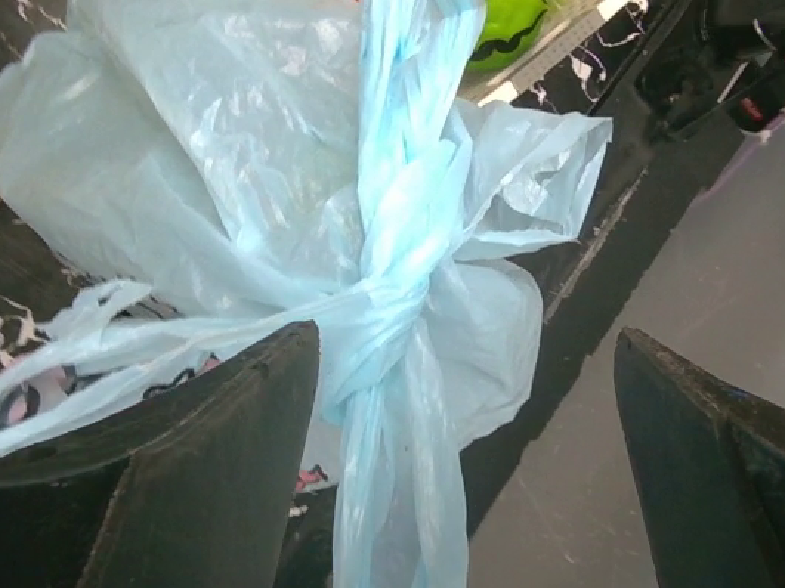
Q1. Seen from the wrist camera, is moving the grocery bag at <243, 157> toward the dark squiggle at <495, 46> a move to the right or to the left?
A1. right

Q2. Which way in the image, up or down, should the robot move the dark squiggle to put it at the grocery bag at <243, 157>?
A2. down

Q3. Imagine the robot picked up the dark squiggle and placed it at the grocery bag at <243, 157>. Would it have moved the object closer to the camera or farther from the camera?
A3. closer

